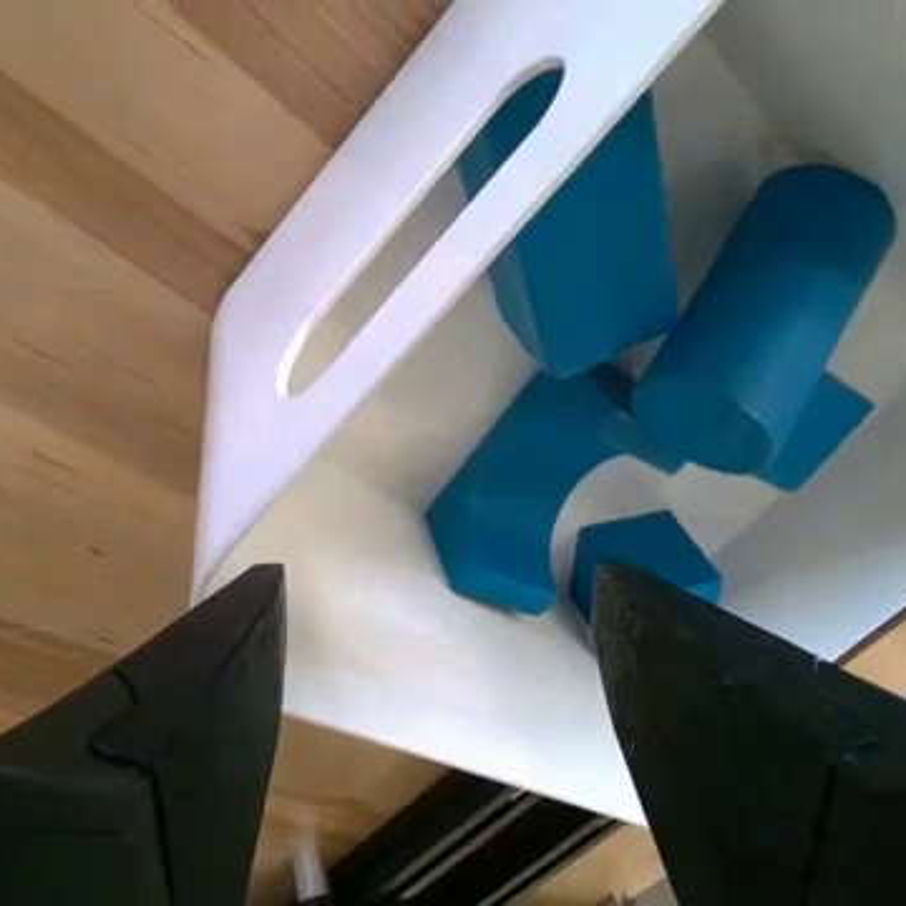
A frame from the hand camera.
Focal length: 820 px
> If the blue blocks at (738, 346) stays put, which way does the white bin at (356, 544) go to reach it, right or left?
right
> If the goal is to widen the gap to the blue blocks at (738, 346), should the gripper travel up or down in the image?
down
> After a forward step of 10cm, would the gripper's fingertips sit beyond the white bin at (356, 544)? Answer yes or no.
yes
